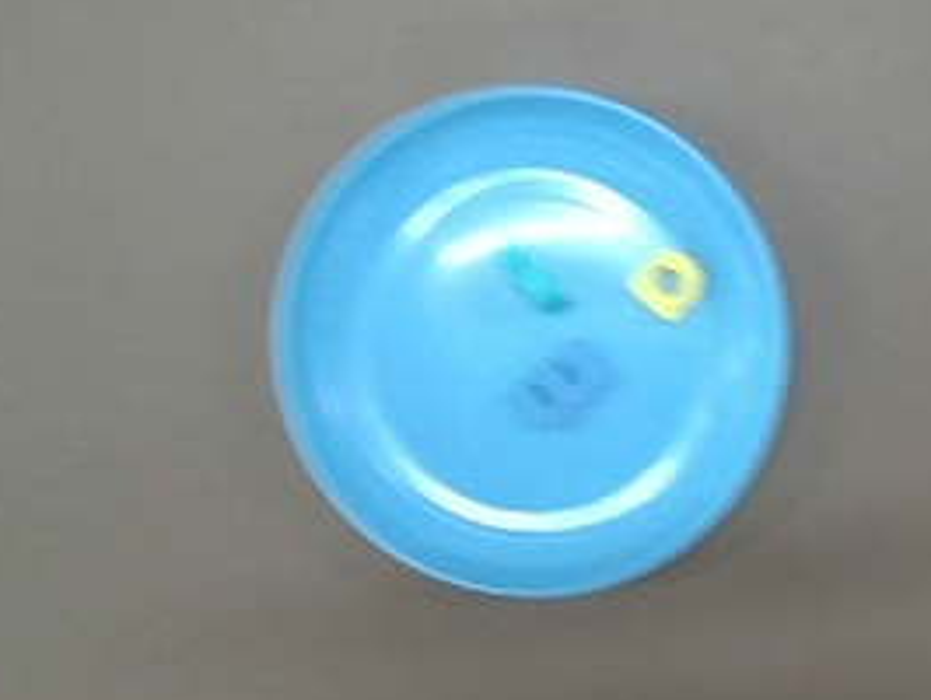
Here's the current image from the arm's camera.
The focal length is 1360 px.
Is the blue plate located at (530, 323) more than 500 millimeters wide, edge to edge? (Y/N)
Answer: N
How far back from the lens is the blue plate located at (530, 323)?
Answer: 54.0 centimeters
